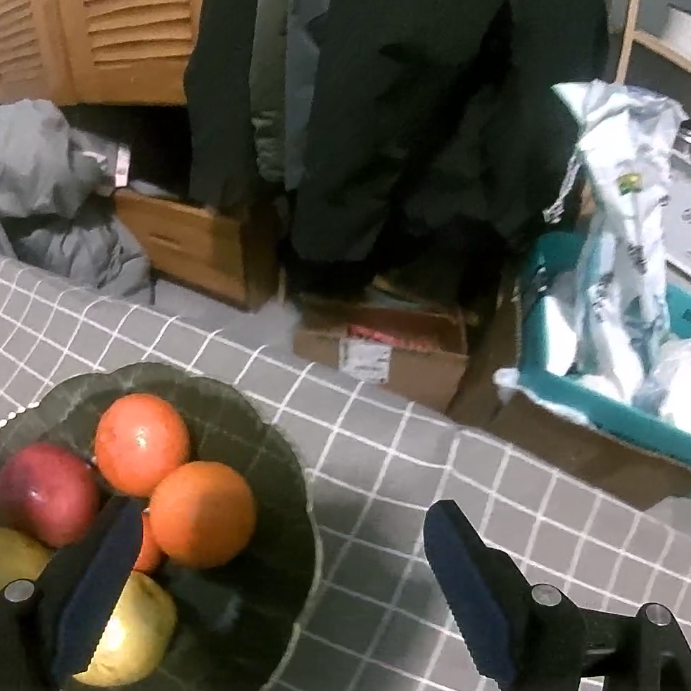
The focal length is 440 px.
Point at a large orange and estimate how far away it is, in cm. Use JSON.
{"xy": [203, 507], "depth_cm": 22.1}
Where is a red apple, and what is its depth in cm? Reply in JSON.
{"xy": [47, 495], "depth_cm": 22.3}
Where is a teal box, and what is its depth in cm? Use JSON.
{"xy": [555, 253], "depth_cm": 45.7}
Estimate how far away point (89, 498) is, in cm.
24.0
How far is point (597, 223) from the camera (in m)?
0.338
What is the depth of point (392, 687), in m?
0.194
